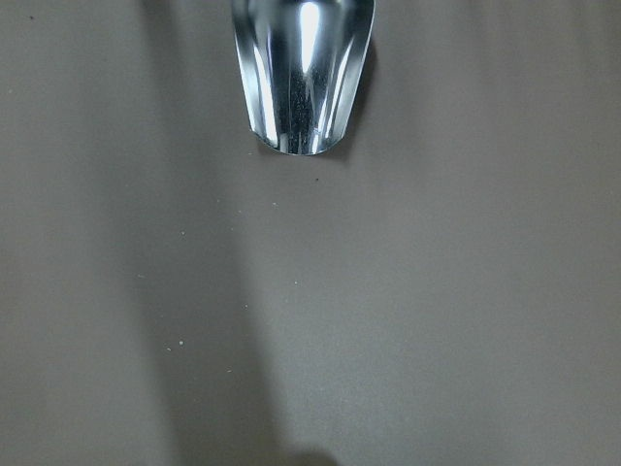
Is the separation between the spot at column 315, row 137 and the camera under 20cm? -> No.
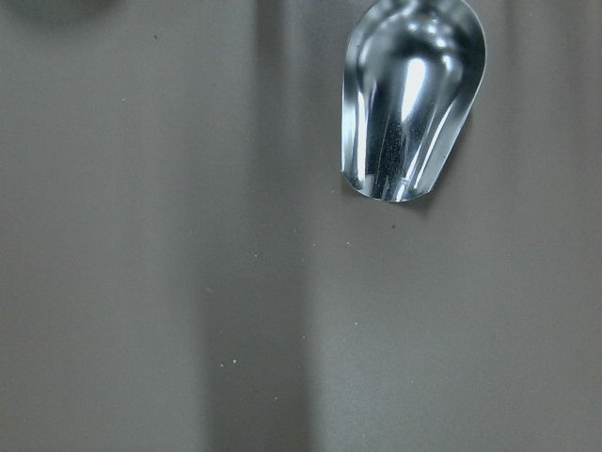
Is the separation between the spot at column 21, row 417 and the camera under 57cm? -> Yes.
